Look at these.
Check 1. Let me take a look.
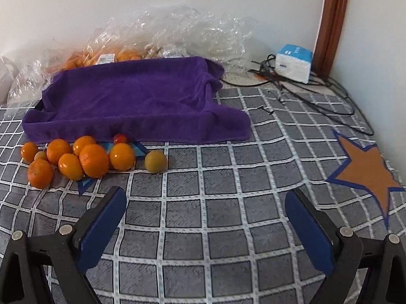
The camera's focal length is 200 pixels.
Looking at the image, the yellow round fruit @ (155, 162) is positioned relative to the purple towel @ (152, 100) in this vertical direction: down.
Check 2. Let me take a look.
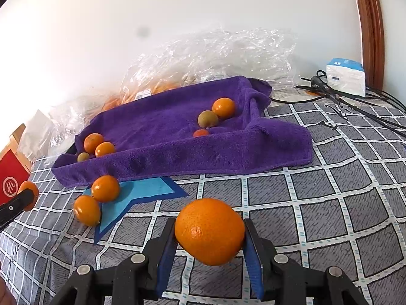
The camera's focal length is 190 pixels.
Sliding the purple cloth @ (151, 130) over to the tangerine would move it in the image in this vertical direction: down.
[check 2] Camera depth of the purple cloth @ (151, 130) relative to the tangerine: farther.
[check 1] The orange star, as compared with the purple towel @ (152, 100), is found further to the right in the image.
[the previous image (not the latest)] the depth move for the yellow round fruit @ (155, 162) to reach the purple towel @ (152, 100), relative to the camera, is farther
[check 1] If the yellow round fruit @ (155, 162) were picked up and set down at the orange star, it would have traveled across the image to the right.
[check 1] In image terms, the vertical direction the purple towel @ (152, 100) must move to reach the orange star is down.
